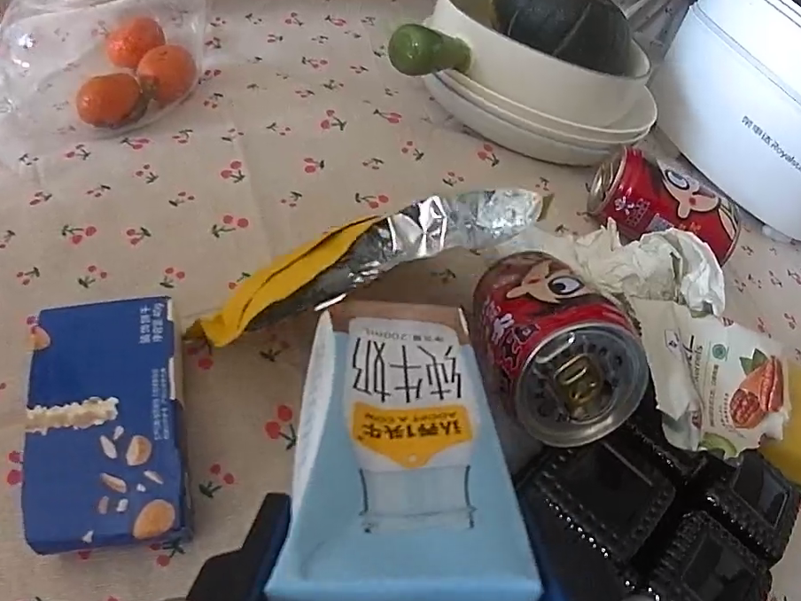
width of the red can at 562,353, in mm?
Approximately 49 mm.
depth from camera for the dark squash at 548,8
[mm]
Approximately 272 mm.
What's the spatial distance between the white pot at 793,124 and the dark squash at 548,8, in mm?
Approximately 203 mm.
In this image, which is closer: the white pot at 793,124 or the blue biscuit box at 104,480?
The blue biscuit box.
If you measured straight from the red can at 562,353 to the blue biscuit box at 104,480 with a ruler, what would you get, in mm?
Approximately 155 mm.
